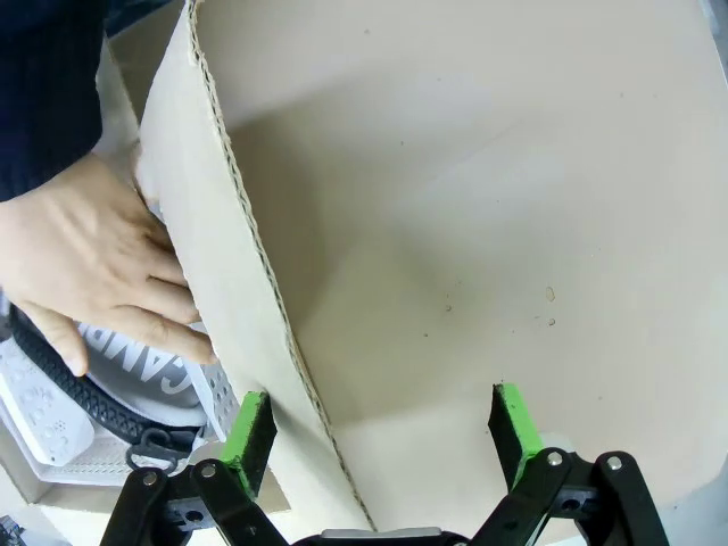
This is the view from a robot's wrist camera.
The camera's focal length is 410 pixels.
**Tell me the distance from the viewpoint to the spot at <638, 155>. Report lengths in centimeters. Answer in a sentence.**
The depth is 24.6 cm.

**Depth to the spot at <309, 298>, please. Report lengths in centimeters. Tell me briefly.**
Somewhere near 30.1 cm.

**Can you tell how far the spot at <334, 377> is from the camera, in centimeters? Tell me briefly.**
Maybe 31.4 cm.

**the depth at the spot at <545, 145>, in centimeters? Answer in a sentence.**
Its depth is about 25.5 cm.

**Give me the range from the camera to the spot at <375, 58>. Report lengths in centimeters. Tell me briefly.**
Close to 25.5 cm.

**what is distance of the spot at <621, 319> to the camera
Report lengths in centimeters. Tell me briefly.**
Roughly 27.6 cm.

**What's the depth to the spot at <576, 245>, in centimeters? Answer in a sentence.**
It's about 26.8 cm away.

